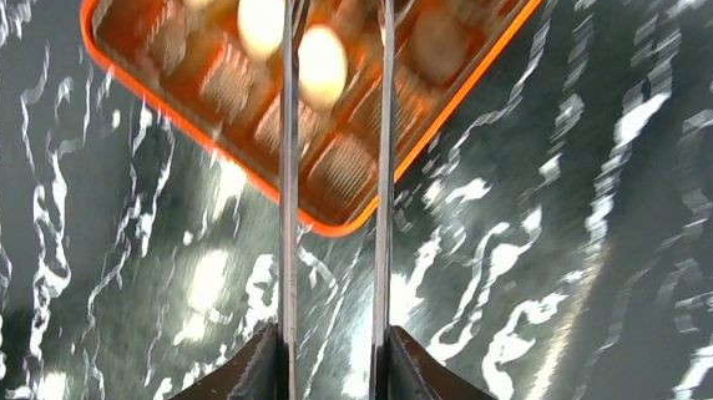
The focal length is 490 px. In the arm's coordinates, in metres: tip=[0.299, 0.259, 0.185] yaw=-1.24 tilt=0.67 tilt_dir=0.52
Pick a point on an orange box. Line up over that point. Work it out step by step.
Orange box: pixel (181, 55)
Where the gripper would land: (375, 246)
Offset right in the picture ≈ -0.115 m
Offset up in the picture ≈ 0.117 m
Picture right, in the arm's axes = (cos(yaw), sin(yaw)) = (cos(-1.24), sin(-1.24)) = (0.325, -0.946)
Picture up, in the arm's axes = (-sin(yaw), cos(yaw)) = (0.946, 0.325)
Move = offset right * picture right + offset up * picture up = -0.115 * (0.325, -0.946) + 0.117 * (0.946, 0.325) = (0.073, 0.147) m
Goal = tip + move = (0.299, 0.259) + (0.073, 0.147) = (0.372, 0.406) m
Distance to move = sqrt(0.073^2 + 0.147^2) = 0.164 m
Lined up before the move (within 0.02 m)? 0.164 >= 0.02, so no
